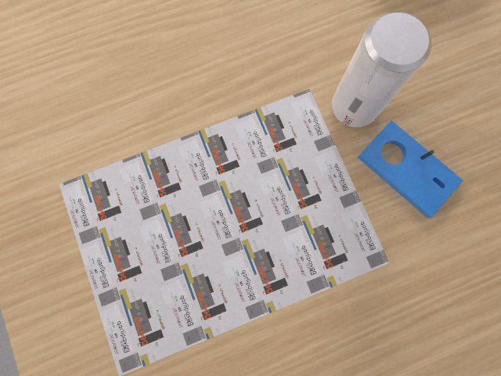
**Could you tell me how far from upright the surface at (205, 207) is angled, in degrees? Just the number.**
90

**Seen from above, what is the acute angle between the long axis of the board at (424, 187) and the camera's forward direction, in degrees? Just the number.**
46

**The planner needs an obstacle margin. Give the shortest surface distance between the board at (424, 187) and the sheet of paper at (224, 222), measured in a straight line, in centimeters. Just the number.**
1.6

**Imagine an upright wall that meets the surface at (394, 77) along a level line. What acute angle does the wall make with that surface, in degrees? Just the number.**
0

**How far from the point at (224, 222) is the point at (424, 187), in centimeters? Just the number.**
21.5

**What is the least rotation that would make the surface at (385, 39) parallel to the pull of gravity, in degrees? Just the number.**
90

